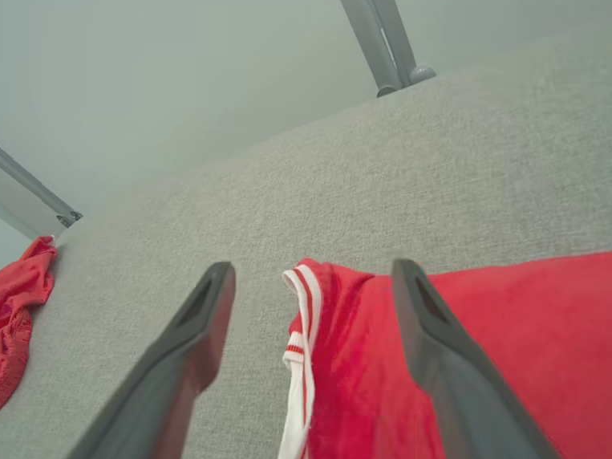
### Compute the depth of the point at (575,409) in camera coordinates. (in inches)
The point at (575,409) sits about 4.6 inches away.

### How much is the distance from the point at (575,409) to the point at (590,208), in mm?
Close to 115 millimeters.

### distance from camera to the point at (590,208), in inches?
7.6 inches from the camera.

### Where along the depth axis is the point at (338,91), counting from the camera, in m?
Depth: 0.721 meters.

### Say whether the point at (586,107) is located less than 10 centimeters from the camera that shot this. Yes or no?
No.

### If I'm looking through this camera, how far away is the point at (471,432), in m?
0.063 meters from the camera.

